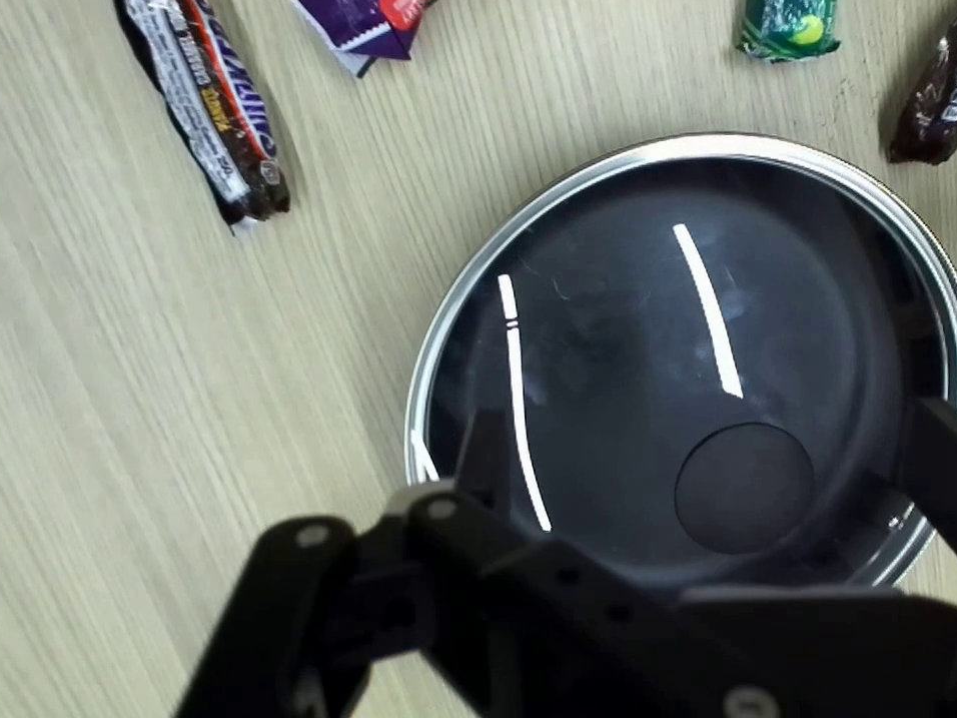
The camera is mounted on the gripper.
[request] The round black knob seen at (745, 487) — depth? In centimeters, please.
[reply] Around 29.3 cm
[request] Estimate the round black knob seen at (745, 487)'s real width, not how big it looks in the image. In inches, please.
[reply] Around 2.3 in
